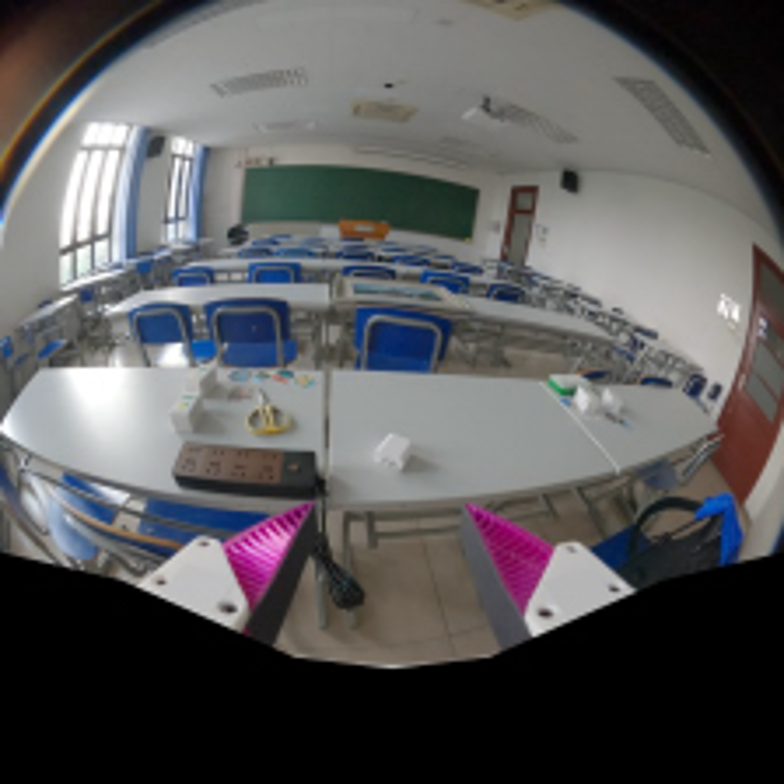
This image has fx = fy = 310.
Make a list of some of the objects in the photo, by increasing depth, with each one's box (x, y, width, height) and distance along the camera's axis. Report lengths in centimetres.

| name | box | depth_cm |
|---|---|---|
| brown power strip | [172, 441, 146, 59] | 36.9 |
| white box | [172, 392, 31, 38] | 46.0 |
| white box | [374, 434, 36, 35] | 48.9 |
| yellow scissors | [248, 388, 46, 46] | 53.2 |
| blue chair | [130, 304, 87, 64] | 101.9 |
| blue chair | [206, 298, 92, 70] | 116.6 |
| blue chair | [354, 308, 98, 66] | 119.4 |
| blue chair | [175, 266, 39, 21] | 165.8 |
| blue chair | [248, 262, 53, 22] | 187.4 |
| blue chair | [420, 270, 49, 24] | 210.5 |
| blue chair | [486, 284, 39, 20] | 222.6 |
| black wall speaker | [560, 172, 18, 20] | 378.4 |
| orange wooden podium | [340, 220, 52, 18] | 506.0 |
| brown door | [500, 186, 39, 80] | 554.5 |
| green chalkboard | [242, 164, 238, 78] | 575.8 |

